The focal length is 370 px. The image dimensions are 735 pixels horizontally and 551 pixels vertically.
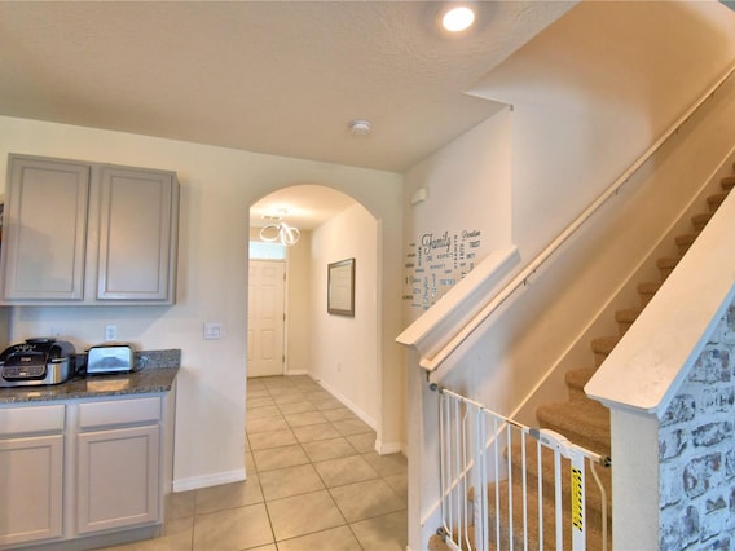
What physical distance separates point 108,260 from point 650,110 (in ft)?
12.8

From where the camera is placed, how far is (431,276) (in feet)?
9.72

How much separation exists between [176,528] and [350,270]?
3.08 meters

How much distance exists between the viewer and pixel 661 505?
105 centimetres

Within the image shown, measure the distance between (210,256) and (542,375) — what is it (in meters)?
2.48

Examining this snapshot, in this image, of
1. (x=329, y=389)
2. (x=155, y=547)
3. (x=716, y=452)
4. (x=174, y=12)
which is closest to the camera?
(x=716, y=452)

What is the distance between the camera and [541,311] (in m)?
2.34

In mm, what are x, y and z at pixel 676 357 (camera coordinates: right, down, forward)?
(892, 238, 1075)

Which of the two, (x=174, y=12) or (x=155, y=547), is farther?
(x=155, y=547)

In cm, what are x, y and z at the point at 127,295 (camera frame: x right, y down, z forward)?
(-155, 13, 238)

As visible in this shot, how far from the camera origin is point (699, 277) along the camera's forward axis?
129 cm

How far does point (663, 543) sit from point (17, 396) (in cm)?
280

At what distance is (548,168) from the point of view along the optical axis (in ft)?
7.59

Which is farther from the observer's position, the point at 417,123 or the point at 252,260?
the point at 252,260

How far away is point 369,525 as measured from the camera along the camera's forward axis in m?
2.30

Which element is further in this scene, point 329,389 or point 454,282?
point 329,389

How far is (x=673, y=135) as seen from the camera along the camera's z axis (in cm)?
279

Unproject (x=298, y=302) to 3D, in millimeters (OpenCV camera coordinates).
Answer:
(-1229, 473, 6566)

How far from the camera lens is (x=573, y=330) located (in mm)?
2437

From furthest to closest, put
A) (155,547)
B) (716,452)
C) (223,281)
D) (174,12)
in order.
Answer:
(223,281), (155,547), (174,12), (716,452)

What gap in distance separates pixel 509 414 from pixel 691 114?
8.69ft

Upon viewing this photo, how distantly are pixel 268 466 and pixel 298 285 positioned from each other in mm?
3818

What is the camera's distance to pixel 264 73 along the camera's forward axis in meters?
1.90
